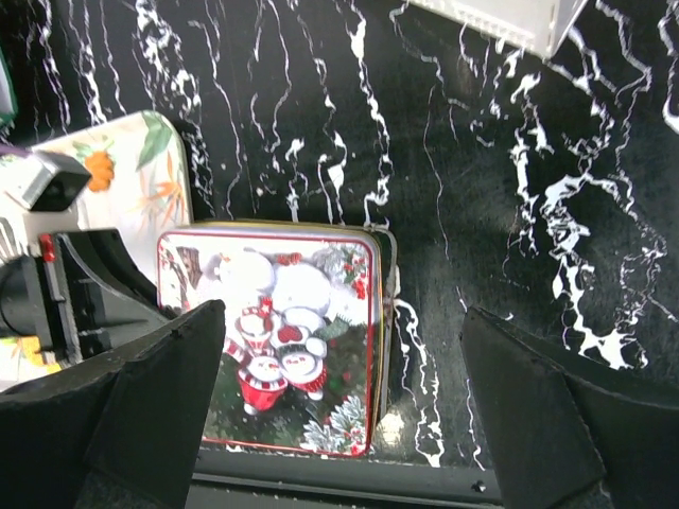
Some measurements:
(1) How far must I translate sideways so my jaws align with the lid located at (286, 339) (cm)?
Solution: 4.0 centimeters to the left
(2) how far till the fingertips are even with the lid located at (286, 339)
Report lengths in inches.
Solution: approximately 2.8 inches
